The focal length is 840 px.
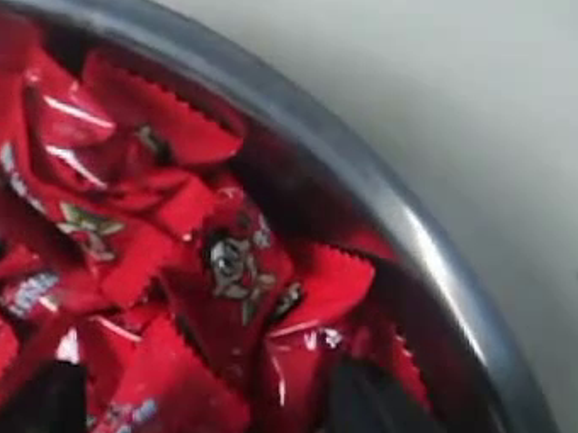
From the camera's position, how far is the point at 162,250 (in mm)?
132

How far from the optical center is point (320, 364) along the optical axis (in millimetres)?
145

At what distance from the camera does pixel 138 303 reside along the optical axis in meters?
0.140

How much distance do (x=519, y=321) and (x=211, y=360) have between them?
68 mm

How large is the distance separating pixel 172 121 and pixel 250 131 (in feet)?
0.044

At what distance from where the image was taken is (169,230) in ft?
0.436

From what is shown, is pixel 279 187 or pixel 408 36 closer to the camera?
pixel 279 187

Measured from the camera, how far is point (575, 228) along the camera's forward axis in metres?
0.171

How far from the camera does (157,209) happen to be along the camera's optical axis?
13.4 centimetres

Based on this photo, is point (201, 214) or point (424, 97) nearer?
point (201, 214)

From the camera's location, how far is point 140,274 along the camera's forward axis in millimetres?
136

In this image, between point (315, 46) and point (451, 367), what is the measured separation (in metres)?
0.069

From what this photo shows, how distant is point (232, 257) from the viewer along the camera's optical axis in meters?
0.137

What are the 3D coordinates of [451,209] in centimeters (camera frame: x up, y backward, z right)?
(0.1, -17.1, 3.2)

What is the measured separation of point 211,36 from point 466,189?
0.213 feet

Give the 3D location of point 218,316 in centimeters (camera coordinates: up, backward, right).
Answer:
(-1.6, -13.7, -1.2)

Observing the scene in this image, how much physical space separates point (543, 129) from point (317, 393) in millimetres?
70

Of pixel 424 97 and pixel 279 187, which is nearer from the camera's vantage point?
pixel 279 187

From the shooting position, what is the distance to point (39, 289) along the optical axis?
0.144 m

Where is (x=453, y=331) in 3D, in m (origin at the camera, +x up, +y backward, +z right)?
(-0.018, -0.136, 0.026)

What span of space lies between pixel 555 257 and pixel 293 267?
57mm
